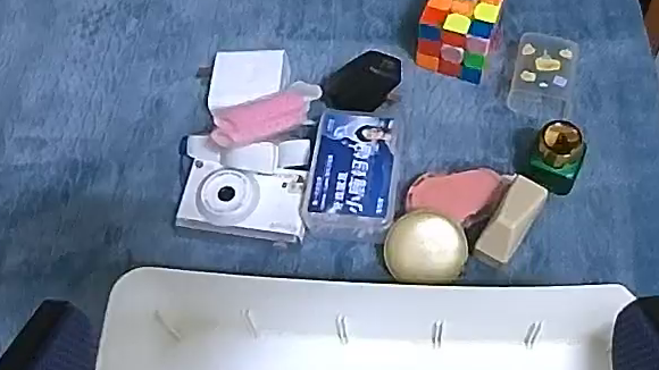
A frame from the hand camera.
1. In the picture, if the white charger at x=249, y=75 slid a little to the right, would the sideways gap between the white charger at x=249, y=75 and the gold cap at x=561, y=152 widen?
no
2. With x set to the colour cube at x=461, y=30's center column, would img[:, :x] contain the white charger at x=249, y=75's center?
yes
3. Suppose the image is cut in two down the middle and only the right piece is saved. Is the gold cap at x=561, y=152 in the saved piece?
yes
